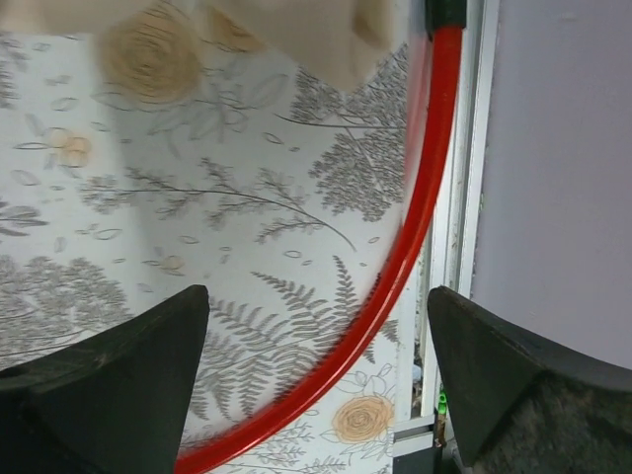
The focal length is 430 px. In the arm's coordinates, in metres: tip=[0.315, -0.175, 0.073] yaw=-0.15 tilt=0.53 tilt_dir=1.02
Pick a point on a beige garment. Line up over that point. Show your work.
Beige garment: at (332, 34)
Where the gripper would land: (287, 226)
Offset right in the picture ~ 0.005 m
Offset up in the picture ~ 0.083 m
Picture right, in the arm's axes = (cos(yaw), sin(yaw)) = (cos(-0.15), sin(-0.15)) = (0.989, -0.149)
Picture up, in the arm's axes = (-sin(yaw), cos(yaw)) = (0.149, 0.989)
Move = offset right * picture right + offset up * picture up = 0.005 * (0.989, -0.149) + 0.083 * (0.149, 0.989) = (0.017, 0.081) m
Target = tip + move = (0.315, -0.175) + (0.017, 0.081) = (0.332, -0.094) m
Distance to move = sqrt(0.017**2 + 0.081**2) = 0.083 m
Lined up already (within 0.02 m)? 0.083 >= 0.02, so no
